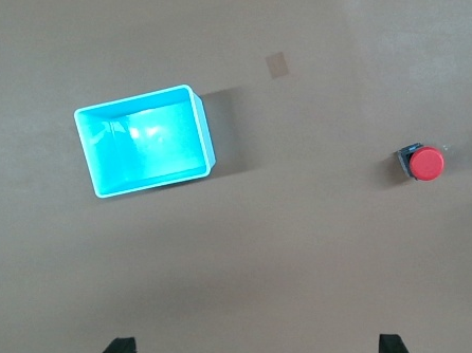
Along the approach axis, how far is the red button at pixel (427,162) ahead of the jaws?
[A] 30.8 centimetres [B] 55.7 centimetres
A

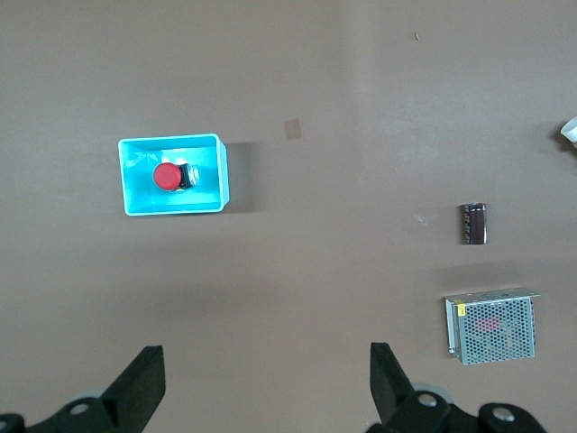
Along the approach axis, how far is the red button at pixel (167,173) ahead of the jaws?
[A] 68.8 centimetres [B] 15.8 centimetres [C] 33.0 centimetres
C

